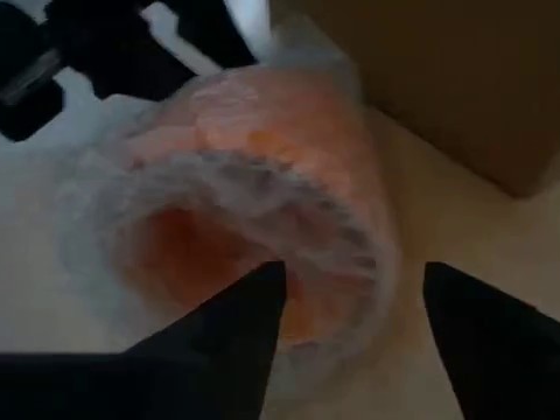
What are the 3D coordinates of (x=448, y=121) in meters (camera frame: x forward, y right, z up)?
(0.207, 0.096, 0.050)

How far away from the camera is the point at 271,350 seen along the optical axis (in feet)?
0.30

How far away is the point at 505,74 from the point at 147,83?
0.589 ft

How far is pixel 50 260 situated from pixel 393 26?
0.744 ft

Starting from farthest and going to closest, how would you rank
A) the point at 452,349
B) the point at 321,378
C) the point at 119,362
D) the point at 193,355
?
1. the point at 321,378
2. the point at 452,349
3. the point at 193,355
4. the point at 119,362

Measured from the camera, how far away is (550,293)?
155 mm

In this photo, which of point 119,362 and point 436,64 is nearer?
point 119,362

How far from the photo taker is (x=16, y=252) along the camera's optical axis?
0.22 m

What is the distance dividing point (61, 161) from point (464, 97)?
0.27 meters

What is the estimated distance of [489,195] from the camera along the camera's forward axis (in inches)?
7.93

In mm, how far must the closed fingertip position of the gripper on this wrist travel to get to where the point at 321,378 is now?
60

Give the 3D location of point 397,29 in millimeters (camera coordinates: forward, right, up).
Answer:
(202, 64, 99)

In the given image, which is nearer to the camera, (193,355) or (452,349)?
(193,355)

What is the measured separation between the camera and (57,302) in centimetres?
19.3

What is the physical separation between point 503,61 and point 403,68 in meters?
0.06

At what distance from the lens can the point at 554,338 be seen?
5.8cm

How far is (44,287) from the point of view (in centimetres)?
20.1

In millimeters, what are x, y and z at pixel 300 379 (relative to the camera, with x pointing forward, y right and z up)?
(147, 8, -66)

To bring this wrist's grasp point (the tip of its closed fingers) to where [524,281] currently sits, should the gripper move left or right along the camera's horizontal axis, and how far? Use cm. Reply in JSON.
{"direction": "right", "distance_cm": 9.0}

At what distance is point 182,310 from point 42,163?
214 millimetres

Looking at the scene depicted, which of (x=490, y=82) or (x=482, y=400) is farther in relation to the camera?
(x=490, y=82)

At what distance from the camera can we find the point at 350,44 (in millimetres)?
240

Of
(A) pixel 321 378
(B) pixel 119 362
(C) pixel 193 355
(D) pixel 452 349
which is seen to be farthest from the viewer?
(A) pixel 321 378

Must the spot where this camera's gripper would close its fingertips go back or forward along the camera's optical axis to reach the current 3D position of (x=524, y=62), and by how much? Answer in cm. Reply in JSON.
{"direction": "forward", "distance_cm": 4.7}

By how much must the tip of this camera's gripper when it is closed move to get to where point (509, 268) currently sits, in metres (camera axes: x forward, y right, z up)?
(0.059, 0.087, -0.009)

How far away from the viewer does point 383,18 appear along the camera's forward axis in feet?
0.68

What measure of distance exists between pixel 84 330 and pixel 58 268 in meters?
0.05
